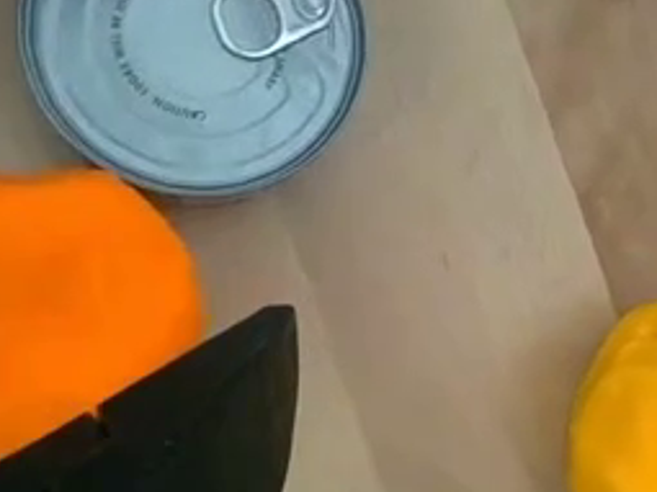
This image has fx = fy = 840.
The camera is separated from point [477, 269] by 26.6 centimetres.
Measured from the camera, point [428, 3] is 26.7 centimetres away.
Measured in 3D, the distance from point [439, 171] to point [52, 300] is 12.6 centimetres.
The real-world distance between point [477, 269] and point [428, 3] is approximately 8.7 centimetres.
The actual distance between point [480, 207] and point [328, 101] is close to 6.9 centimetres.
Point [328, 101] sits 22.6 centimetres from the camera.
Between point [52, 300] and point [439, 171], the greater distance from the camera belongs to point [439, 171].
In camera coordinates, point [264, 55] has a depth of 22.2 centimetres.
